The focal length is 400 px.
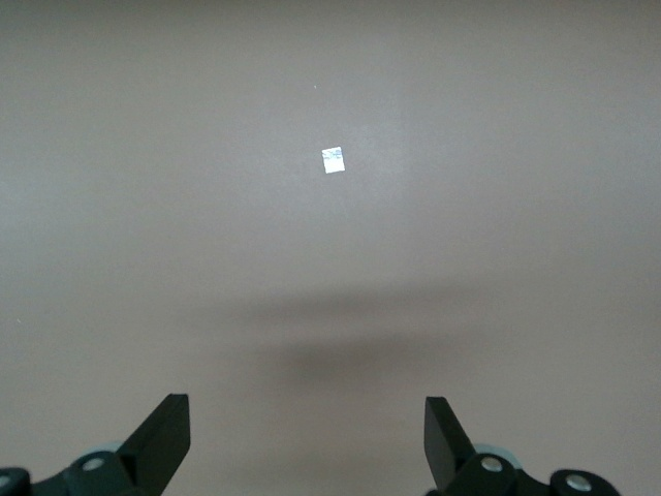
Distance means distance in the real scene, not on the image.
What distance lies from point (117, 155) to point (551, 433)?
67.1 centimetres

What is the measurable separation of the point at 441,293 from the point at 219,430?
1.148 feet

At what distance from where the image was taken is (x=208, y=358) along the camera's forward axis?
0.531m

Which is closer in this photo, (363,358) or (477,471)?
(477,471)

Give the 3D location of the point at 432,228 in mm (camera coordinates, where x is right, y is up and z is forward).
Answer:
(124, 30, 503)

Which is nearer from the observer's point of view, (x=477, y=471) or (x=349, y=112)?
(x=477, y=471)

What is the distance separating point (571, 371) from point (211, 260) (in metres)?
0.489

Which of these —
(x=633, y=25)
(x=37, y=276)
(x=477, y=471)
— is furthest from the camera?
(x=37, y=276)

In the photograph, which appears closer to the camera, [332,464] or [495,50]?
[495,50]

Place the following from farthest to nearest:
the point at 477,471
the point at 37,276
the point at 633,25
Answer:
the point at 37,276, the point at 633,25, the point at 477,471

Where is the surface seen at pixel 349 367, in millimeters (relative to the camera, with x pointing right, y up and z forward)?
(21, -151, 526)

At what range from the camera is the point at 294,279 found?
516 mm

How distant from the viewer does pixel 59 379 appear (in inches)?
21.32

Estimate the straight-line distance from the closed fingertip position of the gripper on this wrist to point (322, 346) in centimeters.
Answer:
36.5

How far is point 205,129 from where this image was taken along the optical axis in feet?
1.635

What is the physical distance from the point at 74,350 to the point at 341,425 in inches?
14.70

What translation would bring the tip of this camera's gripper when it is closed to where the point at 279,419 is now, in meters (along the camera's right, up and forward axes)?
(-0.063, -0.162, 0.373)

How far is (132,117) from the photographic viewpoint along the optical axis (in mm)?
499

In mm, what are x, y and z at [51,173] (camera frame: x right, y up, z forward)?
(-364, 102, 511)

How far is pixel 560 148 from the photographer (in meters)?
0.486

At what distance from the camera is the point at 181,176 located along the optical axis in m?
0.506

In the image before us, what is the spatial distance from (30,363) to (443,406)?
612 mm

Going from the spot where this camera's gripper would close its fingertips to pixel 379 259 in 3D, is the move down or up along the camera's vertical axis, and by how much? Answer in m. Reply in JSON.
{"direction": "up", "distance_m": 0.053}

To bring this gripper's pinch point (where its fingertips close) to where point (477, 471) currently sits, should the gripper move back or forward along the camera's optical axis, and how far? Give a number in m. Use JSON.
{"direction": "back", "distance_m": 0.063}

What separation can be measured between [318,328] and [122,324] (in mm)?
262

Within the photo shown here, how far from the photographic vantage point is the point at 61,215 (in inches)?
20.33

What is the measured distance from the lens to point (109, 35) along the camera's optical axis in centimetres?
48.9
